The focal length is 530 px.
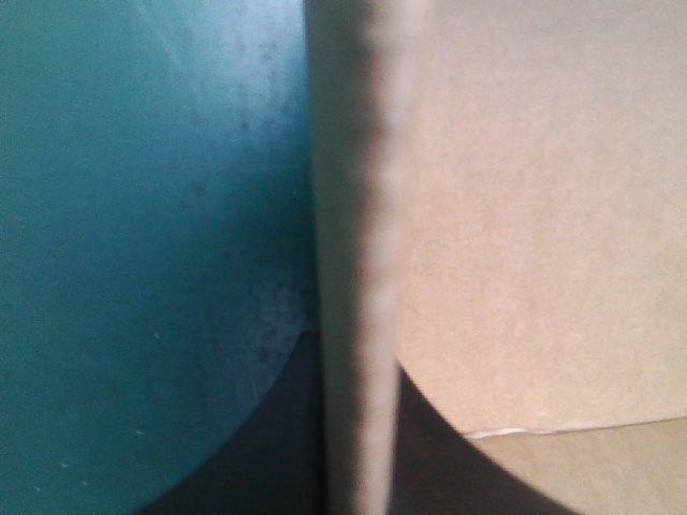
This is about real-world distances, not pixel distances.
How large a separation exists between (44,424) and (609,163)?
0.731 feet

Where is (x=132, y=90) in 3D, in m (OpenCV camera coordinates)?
(-0.068, -0.047, 0.177)

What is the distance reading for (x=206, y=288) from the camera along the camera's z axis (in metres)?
0.192

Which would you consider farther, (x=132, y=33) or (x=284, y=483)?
(x=132, y=33)

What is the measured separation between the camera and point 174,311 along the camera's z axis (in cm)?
19.2

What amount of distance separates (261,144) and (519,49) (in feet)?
0.302

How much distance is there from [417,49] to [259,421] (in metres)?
0.134

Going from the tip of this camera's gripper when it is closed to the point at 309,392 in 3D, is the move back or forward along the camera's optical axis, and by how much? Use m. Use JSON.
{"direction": "back", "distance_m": 0.031}

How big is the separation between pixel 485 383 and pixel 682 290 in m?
0.083

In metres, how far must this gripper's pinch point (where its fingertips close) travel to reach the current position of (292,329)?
0.081

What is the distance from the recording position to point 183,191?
0.185 metres

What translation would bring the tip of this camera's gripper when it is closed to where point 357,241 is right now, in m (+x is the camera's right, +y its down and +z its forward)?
(0.005, -0.028, 0.067)

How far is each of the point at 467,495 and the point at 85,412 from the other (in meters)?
0.175

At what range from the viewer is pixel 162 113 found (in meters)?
0.179

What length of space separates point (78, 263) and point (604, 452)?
21.3 centimetres

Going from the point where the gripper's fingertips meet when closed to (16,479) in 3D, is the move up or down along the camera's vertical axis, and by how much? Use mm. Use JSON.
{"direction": "down", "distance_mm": 60}

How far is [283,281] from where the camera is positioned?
0.195 metres

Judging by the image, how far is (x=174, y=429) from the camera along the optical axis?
0.657 ft

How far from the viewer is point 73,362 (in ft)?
0.627

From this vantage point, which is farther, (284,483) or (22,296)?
(22,296)

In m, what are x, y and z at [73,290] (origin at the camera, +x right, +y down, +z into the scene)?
(-0.092, 0.021, 0.186)

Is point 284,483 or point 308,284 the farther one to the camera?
point 308,284

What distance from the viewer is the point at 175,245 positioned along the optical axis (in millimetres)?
188

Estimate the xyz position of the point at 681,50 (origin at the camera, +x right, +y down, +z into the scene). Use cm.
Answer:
(11.9, -6.3, 18.6)

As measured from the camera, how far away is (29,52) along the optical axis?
17.1 cm
